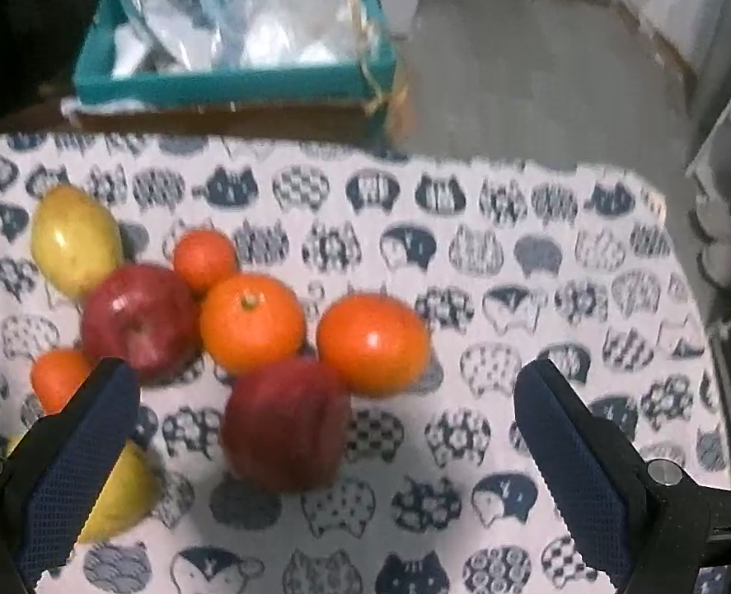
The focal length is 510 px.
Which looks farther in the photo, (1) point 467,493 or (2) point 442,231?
(2) point 442,231

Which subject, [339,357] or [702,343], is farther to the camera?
[702,343]

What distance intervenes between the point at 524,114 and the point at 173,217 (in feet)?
3.058

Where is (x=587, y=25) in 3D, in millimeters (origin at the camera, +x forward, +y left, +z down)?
(1344, -729, -833)

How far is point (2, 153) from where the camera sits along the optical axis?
33.5 centimetres

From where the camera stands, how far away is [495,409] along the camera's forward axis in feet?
1.036

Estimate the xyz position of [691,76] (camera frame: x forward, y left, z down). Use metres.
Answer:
(1.243, -1.039, -0.642)

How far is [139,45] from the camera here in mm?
514

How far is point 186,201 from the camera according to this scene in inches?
13.83

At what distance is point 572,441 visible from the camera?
9.0 cm

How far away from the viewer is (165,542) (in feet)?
0.808

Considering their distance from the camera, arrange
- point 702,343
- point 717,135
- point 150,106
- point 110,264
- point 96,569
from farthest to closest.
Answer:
point 717,135
point 150,106
point 702,343
point 110,264
point 96,569

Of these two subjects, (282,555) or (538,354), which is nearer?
(282,555)

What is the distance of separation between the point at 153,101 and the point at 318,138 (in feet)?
0.630

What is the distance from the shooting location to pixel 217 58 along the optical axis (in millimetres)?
502

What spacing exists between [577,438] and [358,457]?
0.722 feet

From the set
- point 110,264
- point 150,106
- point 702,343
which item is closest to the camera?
point 110,264

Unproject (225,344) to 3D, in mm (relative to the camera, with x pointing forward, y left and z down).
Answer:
(275, 77, 28)

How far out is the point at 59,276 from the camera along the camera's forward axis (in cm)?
27.0

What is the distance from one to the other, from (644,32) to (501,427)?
1.660 metres

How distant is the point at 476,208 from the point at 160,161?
9.58 inches

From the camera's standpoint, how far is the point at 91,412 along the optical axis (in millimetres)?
88

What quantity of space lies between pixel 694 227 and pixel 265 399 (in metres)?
1.067
